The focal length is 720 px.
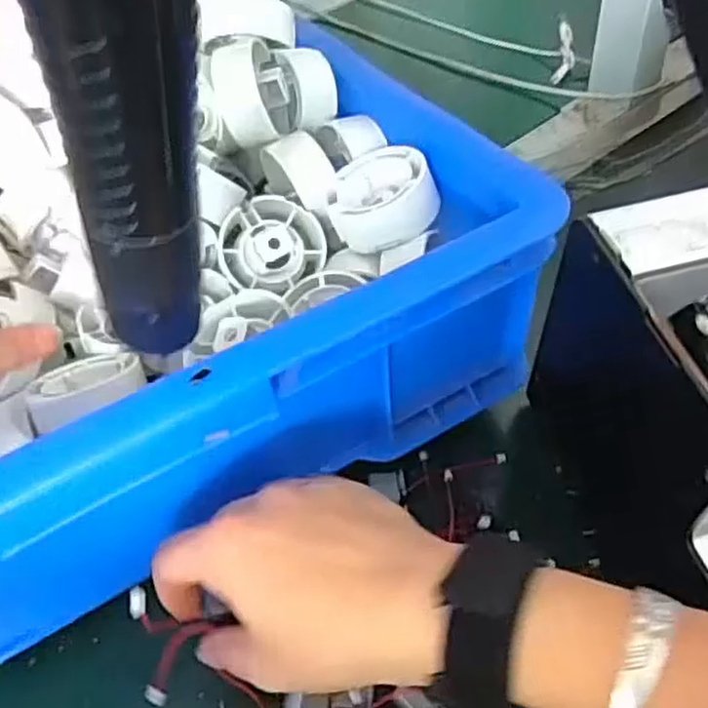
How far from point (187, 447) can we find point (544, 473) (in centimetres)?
22.4

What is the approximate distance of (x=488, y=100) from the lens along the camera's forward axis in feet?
2.744

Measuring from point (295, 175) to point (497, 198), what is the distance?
0.355 feet

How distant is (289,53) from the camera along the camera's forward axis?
398 mm

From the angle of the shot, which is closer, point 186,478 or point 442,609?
point 442,609

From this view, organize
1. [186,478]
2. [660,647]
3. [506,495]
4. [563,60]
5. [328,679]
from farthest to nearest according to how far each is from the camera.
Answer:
[563,60], [506,495], [186,478], [328,679], [660,647]

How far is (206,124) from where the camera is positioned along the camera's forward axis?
0.400m

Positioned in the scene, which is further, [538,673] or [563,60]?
[563,60]

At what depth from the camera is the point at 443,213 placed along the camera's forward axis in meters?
0.356

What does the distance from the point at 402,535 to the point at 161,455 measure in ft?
0.301

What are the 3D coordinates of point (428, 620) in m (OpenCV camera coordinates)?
(0.022, 0.079, 0.214)

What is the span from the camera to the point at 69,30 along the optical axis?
0.495ft

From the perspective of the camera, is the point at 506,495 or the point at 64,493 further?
the point at 506,495

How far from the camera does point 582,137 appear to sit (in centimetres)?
54.7

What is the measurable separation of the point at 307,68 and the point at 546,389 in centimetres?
22.1

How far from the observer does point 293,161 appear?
37.5 centimetres

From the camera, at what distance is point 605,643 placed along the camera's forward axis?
0.204 metres

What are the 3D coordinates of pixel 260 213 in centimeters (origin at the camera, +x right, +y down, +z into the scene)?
(-4.9, -7.4, 38.0)

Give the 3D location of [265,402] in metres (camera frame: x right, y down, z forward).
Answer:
(-0.033, 0.018, 0.271)

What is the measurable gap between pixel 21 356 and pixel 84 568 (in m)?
0.097

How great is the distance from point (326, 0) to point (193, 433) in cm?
61.1

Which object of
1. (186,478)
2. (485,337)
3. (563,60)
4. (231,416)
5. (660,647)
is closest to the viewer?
(660,647)

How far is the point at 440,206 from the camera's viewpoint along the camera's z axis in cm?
35.6
